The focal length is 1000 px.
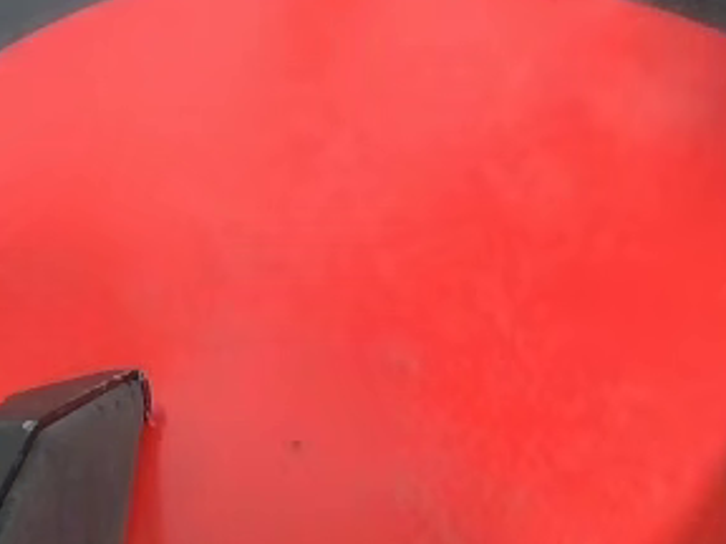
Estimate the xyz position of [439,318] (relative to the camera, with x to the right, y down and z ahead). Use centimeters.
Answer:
(0.9, 0.5, 11.2)

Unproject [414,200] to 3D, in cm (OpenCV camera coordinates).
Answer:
(0.6, -0.8, 11.9)

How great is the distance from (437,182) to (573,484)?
0.040 metres

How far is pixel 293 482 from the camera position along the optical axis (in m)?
0.101

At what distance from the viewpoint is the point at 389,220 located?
0.118 meters

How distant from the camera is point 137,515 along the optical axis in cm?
9.9

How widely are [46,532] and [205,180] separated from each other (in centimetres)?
5.7

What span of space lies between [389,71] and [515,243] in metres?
0.029

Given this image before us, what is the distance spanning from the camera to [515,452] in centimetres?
10.3

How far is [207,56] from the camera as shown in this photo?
130 mm

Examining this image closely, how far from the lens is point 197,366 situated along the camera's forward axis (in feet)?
0.354

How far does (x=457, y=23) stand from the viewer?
13.3 centimetres

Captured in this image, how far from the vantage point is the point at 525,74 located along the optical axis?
0.423 feet

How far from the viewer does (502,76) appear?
0.422 feet

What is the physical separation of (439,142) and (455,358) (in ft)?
0.096

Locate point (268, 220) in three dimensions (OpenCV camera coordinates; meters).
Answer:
(-0.011, -0.006, 0.118)

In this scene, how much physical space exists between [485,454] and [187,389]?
0.032 m
